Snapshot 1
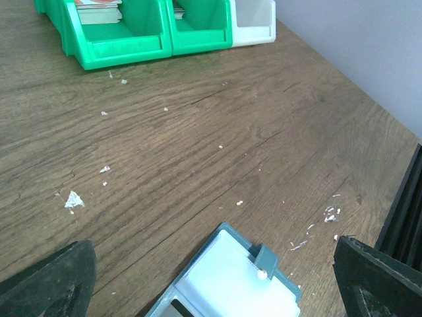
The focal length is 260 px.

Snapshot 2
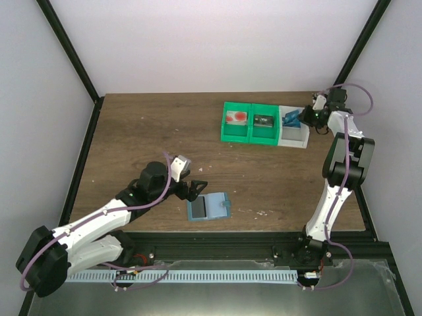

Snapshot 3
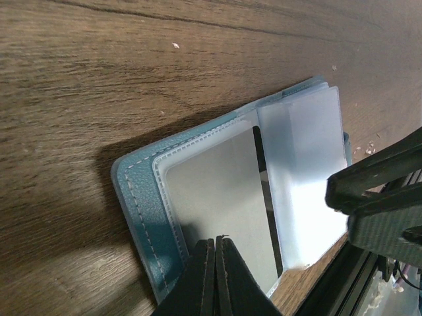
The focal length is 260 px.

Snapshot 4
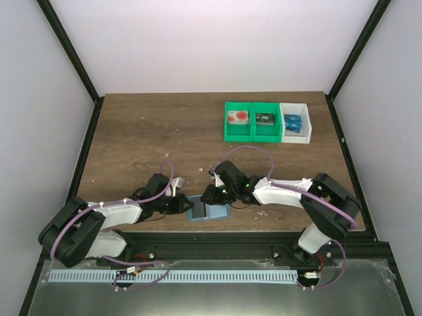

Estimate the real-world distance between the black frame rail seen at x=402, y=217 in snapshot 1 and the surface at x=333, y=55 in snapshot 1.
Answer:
about 43.2 centimeters
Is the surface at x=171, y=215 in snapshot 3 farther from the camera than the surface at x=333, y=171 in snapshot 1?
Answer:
nope
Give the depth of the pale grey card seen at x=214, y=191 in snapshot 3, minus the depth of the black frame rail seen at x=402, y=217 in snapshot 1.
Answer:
-28.0 centimeters
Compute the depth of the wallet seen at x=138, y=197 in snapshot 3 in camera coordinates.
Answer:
about 8.0 centimeters
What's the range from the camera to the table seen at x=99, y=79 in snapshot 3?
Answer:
about 7.5 centimeters
